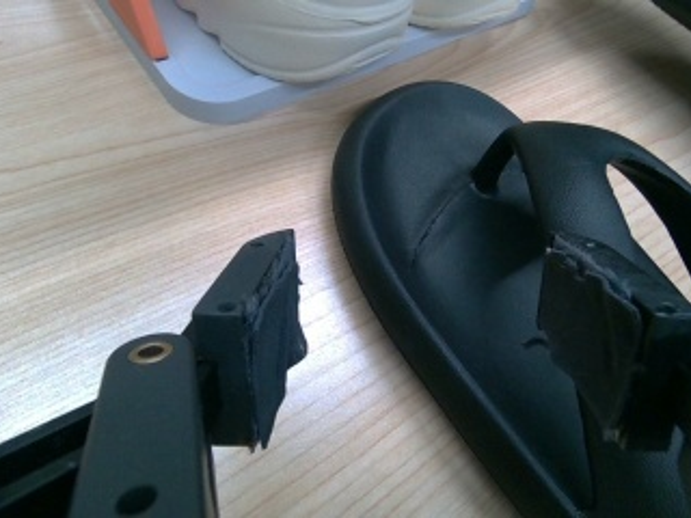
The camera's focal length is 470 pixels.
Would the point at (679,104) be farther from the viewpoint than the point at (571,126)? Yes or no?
Yes
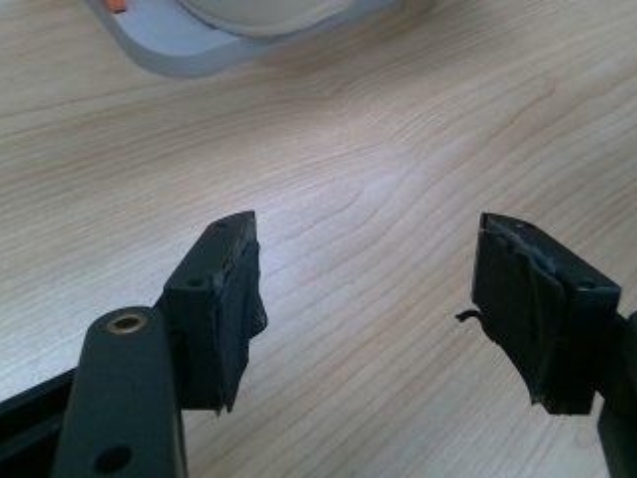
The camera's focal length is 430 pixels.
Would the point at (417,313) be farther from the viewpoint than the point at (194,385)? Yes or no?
Yes
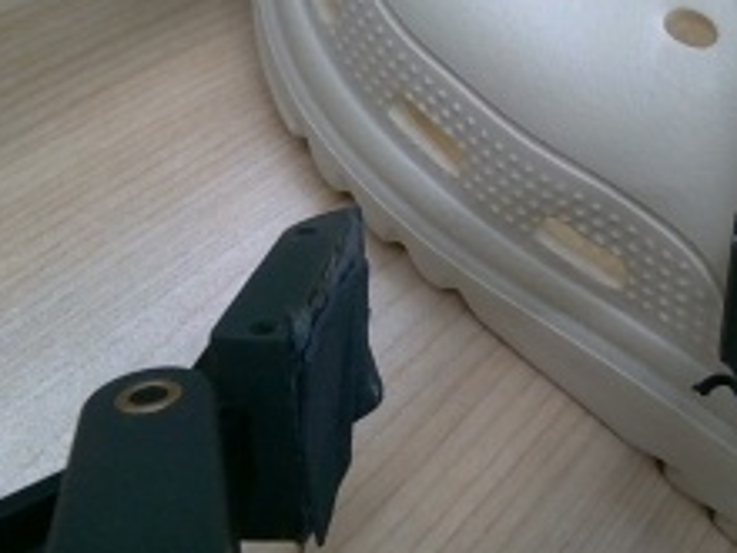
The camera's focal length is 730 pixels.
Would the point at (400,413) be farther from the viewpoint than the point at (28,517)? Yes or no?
Yes
